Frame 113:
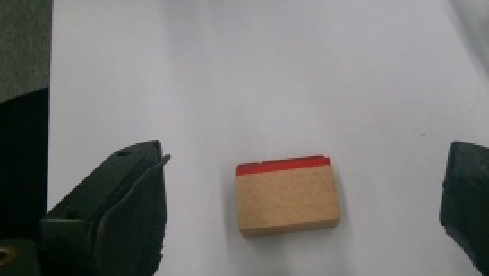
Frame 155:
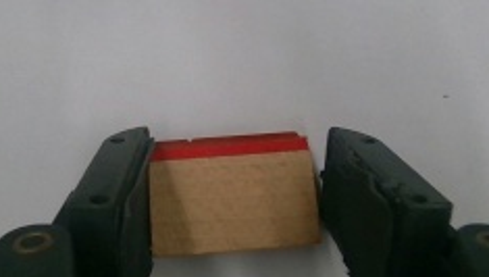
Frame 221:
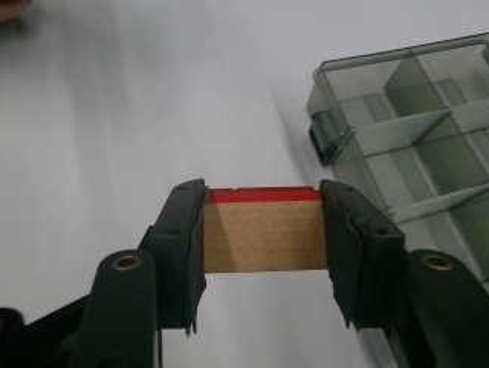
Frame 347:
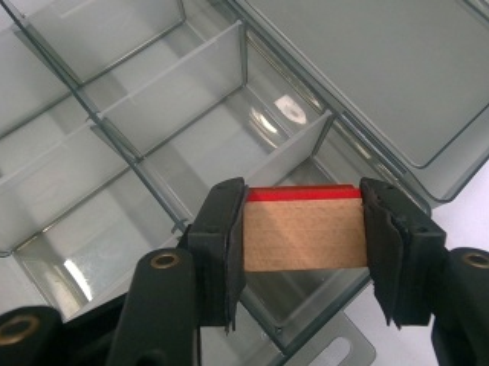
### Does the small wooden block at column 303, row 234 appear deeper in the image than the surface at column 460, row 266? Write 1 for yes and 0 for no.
1

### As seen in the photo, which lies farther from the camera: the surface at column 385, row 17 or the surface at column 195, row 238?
surface at column 385, row 17

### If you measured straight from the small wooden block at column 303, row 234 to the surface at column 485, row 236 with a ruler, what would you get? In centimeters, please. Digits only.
11.2

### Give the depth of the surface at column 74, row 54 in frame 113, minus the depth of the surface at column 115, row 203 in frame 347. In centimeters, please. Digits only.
4.4

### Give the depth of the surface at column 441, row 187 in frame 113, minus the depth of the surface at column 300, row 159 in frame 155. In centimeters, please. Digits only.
4.8

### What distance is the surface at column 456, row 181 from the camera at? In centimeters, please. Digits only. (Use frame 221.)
20.3

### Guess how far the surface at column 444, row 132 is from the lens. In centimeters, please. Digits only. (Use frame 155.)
11.9

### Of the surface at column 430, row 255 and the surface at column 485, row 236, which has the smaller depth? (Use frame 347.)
surface at column 430, row 255

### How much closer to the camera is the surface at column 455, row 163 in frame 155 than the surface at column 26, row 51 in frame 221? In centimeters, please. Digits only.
12.0

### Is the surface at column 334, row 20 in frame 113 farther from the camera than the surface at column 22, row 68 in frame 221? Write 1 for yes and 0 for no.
0

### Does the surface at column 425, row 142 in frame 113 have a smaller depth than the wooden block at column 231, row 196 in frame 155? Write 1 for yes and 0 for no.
0

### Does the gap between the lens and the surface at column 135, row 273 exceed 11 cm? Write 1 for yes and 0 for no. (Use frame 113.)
0

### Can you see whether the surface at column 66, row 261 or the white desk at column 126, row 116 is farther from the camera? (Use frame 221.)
white desk at column 126, row 116

